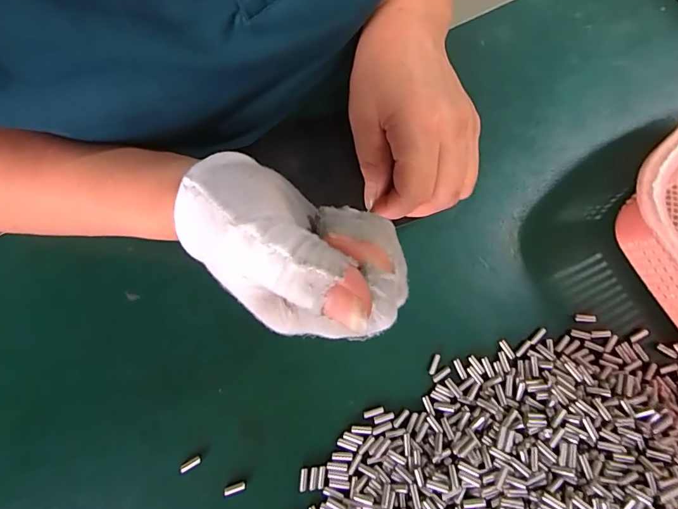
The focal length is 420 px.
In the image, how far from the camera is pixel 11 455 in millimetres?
270

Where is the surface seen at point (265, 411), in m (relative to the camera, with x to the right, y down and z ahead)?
(-0.048, 0.103, 0.278)

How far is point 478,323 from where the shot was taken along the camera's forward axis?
296mm

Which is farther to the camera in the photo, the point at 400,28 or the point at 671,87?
the point at 671,87

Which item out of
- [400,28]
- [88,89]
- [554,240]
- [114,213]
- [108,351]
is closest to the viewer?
[88,89]

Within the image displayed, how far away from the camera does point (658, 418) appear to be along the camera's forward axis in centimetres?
26.6

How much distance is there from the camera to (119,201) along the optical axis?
0.212 m

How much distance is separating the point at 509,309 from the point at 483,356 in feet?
0.126

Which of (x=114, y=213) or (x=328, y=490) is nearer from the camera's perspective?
(x=114, y=213)

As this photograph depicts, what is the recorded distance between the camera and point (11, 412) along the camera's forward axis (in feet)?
0.897

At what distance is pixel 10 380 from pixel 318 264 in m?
0.258

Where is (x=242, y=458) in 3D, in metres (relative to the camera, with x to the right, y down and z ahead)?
(-0.062, 0.130, 0.273)

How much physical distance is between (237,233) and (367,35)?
0.172 meters

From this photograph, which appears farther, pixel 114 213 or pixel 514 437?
pixel 514 437

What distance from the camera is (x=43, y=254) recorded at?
0.288 meters

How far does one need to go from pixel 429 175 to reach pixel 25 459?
0.314m

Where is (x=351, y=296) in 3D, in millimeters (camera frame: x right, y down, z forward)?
(4, 14, 143)

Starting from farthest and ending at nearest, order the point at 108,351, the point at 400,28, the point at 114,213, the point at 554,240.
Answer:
the point at 554,240, the point at 108,351, the point at 400,28, the point at 114,213

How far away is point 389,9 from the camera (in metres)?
0.254

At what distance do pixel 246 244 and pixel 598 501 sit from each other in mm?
250

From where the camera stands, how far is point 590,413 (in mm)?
267

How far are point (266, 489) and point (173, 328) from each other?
120 mm

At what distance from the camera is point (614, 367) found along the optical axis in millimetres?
286
